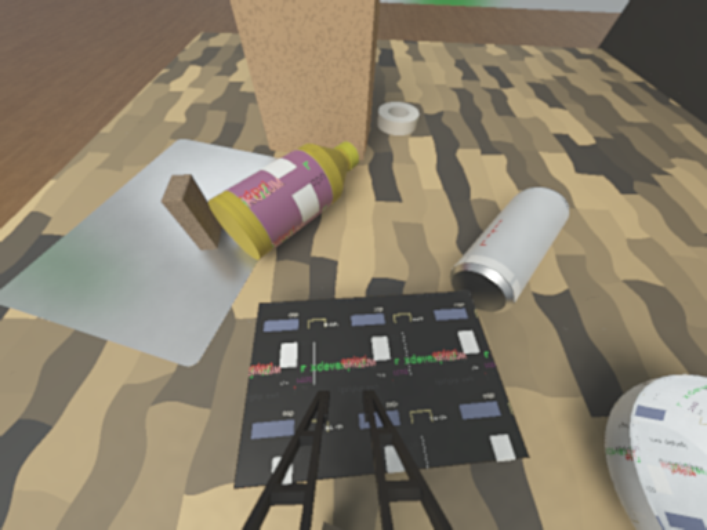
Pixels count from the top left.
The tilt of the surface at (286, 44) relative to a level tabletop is 90°.
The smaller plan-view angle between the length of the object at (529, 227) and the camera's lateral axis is 47°.
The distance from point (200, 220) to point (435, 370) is 230mm.
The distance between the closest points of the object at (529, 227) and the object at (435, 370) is 6mm.
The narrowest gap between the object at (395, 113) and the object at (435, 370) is 277mm.
